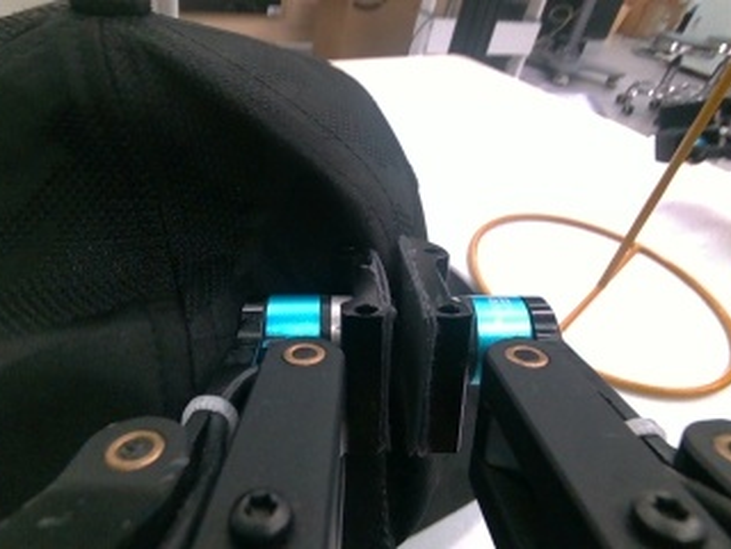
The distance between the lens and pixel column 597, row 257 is 368 mm.
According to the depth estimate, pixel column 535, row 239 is 374 mm from the camera.
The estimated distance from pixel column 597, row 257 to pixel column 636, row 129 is 2944 mm.
